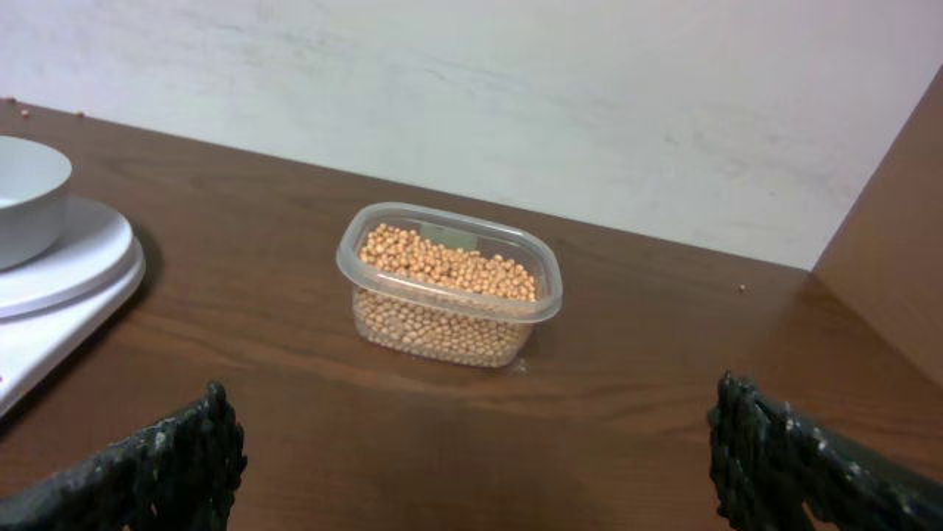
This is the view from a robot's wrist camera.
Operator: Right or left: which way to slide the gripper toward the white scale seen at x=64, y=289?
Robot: left
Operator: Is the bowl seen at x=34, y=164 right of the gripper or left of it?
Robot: left
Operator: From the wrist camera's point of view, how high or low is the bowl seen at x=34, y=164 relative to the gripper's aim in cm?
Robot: up 0.3
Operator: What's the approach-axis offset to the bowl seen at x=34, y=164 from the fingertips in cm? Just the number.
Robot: 22.7
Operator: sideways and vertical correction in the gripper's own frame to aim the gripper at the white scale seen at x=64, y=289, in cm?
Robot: left 23.5, down 5.7
